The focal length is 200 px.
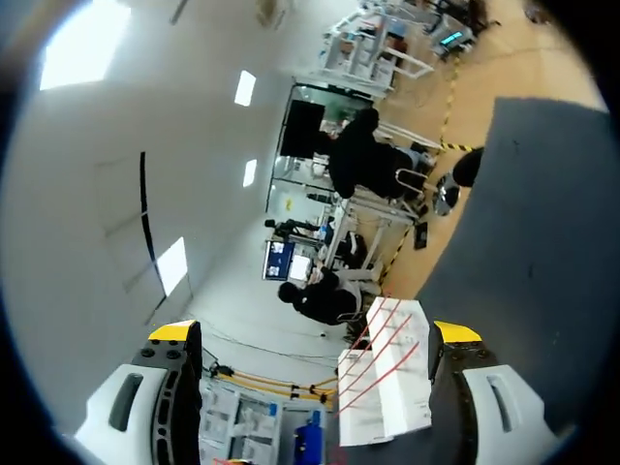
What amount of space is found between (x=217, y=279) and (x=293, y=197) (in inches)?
132.97

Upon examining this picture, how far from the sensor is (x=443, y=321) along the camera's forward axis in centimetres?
30.4

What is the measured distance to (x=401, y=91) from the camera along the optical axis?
2.610 meters

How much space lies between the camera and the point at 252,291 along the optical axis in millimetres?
3423

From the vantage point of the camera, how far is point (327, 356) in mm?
2564

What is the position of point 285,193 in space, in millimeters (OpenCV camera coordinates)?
(-887, -1291, 5881)

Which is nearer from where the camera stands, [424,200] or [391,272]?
[424,200]

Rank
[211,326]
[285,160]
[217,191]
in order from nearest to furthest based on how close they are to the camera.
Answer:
[211,326] < [217,191] < [285,160]

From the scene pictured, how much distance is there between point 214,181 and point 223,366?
2.663 m

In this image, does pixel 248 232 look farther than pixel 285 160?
No

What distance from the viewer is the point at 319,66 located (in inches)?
122.12

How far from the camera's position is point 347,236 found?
3720mm

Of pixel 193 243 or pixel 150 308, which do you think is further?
pixel 193 243

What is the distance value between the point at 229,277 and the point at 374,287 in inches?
103.75

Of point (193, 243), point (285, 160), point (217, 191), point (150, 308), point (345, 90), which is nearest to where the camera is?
point (150, 308)

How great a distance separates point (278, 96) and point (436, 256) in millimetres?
5029

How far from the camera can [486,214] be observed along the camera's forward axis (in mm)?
251

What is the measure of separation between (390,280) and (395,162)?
4.561 ft

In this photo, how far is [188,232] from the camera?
8.228 feet

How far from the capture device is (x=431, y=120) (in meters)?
1.688

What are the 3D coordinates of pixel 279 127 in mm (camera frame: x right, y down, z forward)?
(-1056, -3221, 5323)

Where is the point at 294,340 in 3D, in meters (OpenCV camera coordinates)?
(-0.315, 1.518, 2.720)

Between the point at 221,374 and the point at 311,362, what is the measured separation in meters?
1.347
